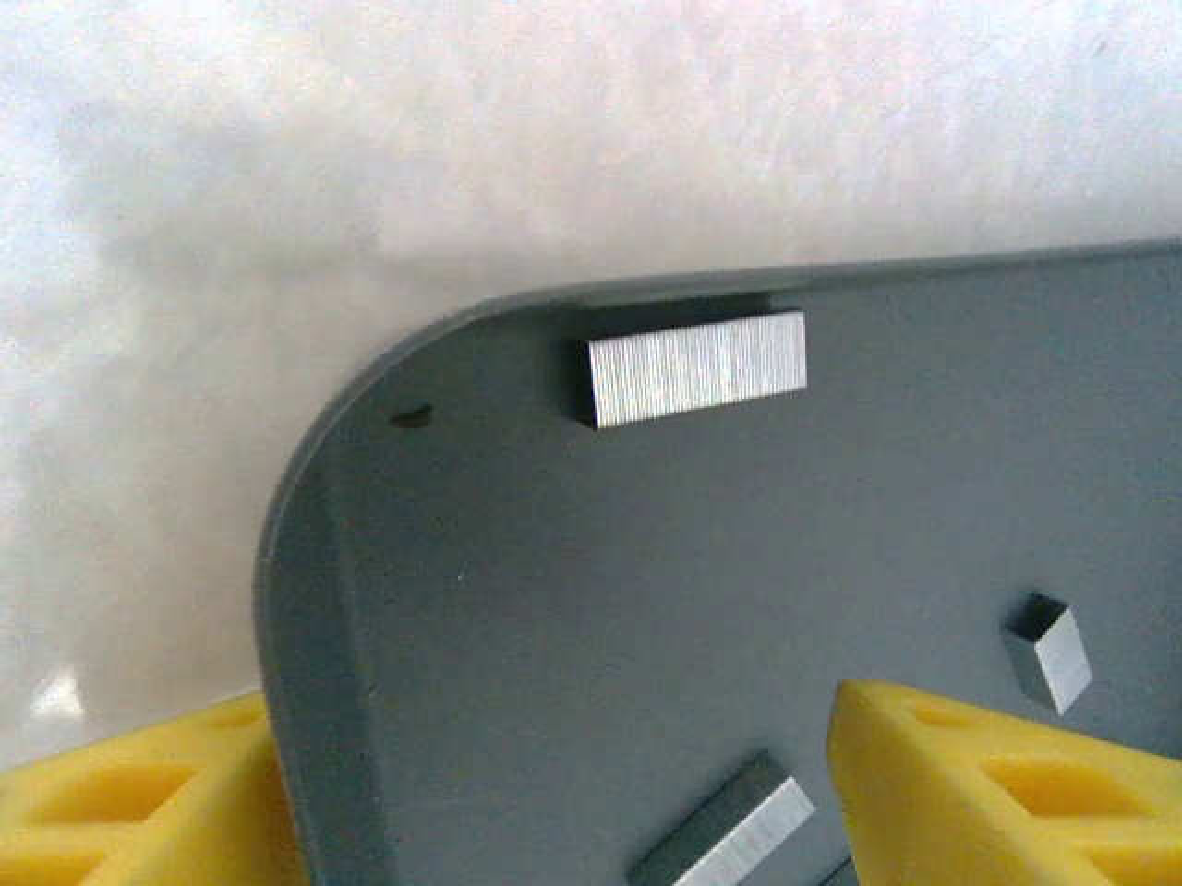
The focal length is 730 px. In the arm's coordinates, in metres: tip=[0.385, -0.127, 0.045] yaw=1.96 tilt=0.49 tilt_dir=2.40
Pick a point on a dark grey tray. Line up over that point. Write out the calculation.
Dark grey tray: pixel (540, 622)
Where the gripper would land: (528, 647)
Gap right in the picture ≈ 0.002 m
Gap up in the picture ≈ 0.004 m
Picture right, in the arm's axes = (cos(yaw), sin(yaw)) = (cos(1.96), sin(1.96)) = (-0.379, 0.925)
Picture up, in the arm's axes = (-sin(yaw), cos(yaw)) = (-0.925, -0.379)
Move = gap right × picture right + gap up × picture up = 0.002 × (-0.379, 0.925) + 0.004 × (-0.925, -0.379) = (-0.004, 0.000) m
Target = tip + move = (0.385, -0.127) + (-0.004, 0.000) = (0.381, -0.127) m
Distance to move = √((-0.004)² + 0.000²) = 0.004 m
Lined up to begin with (within 0.02 m)? 0.004 < 0.02, so yes
